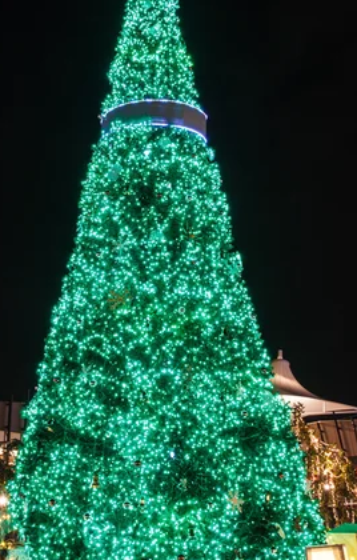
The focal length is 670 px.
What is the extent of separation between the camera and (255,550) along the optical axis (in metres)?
9.52

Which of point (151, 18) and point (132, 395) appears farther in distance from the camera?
point (151, 18)

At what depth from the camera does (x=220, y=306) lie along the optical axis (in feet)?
34.5

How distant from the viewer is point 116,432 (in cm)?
959

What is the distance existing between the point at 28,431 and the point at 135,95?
19.7ft

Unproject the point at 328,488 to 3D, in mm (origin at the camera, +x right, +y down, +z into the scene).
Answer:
(4150, 5771, 19119)

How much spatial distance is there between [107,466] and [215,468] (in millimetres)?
1516

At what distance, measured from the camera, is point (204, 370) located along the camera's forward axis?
32.7 feet

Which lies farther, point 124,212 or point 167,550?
point 124,212

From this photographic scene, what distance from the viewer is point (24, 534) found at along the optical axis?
31.9 feet

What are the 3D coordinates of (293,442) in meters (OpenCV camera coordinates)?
(1.73, 2.43, 10.31)

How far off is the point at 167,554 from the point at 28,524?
6.96ft

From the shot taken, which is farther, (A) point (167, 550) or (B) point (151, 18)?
(B) point (151, 18)

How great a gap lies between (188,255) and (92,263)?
5.15 feet

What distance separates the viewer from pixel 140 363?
989 centimetres

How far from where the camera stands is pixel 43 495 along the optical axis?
9613 mm

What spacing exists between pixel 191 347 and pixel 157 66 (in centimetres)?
534

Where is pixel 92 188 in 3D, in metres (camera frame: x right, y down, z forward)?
(-1.49, -1.58, 11.42)

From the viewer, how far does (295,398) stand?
26153mm

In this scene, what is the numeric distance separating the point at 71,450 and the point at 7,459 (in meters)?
16.9

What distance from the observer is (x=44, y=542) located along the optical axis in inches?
374
